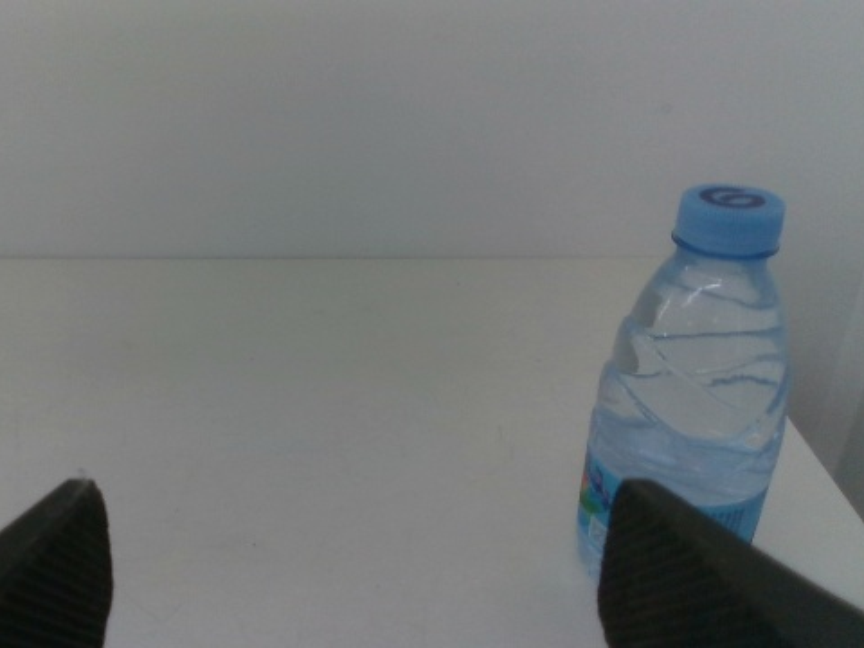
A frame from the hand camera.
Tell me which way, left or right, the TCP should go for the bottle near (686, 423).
Right
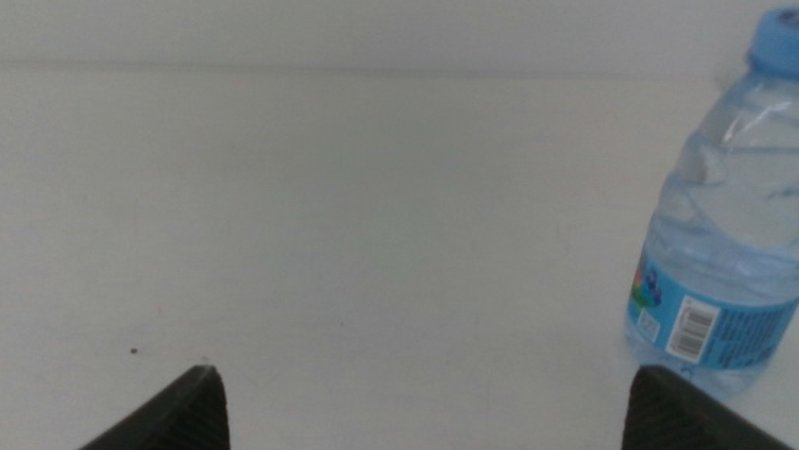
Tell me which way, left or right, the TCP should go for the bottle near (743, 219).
Right
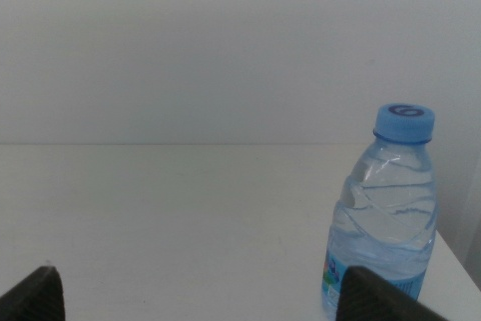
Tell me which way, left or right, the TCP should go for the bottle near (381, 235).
Right
